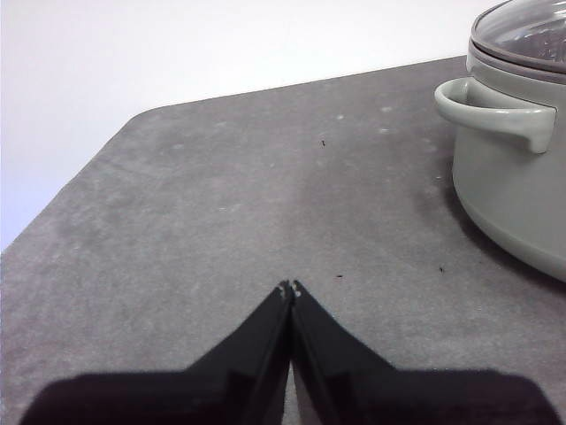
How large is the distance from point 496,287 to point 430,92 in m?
0.401

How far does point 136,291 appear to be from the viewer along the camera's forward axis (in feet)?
1.095

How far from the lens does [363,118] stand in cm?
56.2

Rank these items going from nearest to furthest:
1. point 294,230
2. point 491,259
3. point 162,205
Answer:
point 491,259 → point 294,230 → point 162,205

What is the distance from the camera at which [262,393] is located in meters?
0.082

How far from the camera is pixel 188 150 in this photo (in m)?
0.577

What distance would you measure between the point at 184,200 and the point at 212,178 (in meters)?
0.050

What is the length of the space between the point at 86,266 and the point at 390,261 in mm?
276

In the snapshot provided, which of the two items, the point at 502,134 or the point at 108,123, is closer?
the point at 502,134

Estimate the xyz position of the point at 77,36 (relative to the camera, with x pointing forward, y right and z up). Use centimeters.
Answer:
(70.8, -37.2, 31.0)

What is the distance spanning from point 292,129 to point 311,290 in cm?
32.7

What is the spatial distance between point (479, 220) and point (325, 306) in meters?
0.125

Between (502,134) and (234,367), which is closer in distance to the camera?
(234,367)

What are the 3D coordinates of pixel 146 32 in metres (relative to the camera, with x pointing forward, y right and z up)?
(0.707, -0.251, 0.317)

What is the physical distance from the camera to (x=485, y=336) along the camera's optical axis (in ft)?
0.795

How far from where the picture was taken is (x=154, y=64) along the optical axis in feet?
2.415

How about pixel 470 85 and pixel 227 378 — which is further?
pixel 470 85

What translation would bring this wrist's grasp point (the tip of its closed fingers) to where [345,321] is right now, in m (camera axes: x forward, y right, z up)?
(0.137, 0.038, -0.046)

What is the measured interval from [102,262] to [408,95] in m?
0.475

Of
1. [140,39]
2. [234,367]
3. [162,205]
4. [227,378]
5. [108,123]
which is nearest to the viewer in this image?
[227,378]

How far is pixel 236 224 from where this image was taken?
39.2 cm

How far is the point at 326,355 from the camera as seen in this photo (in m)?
0.084

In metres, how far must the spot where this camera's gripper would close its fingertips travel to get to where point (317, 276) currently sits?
0.182

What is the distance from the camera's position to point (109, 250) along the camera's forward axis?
394 millimetres

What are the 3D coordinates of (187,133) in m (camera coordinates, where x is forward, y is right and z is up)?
(0.639, -0.163, 0.127)

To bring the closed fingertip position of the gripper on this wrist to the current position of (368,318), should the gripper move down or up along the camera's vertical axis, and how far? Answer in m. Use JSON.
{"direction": "down", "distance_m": 0.043}

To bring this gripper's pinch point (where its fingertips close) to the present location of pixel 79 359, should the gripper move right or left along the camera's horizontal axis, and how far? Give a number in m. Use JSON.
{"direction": "left", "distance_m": 0.148}
